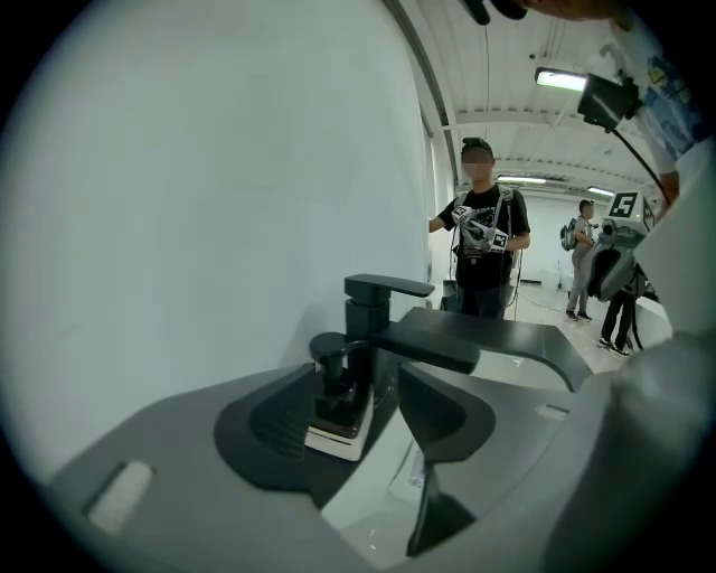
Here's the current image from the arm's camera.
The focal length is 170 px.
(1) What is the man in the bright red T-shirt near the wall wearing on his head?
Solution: His T-shirt is black, not red, and he is wearing a dark cap.
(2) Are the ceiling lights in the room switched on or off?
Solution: The ceiling lights are switched on.
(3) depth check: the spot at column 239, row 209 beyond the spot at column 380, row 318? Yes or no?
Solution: no
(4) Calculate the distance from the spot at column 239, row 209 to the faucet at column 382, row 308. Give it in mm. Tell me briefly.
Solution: 165 millimeters or so.
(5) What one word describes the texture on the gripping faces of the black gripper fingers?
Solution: Ridged
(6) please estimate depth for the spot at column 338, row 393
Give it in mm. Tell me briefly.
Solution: About 135 millimeters from the camera.
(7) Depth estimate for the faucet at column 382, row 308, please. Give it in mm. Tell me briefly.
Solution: Roughly 184 millimeters.
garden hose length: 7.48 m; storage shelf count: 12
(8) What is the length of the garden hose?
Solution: The garden hose is 7.48 m long.
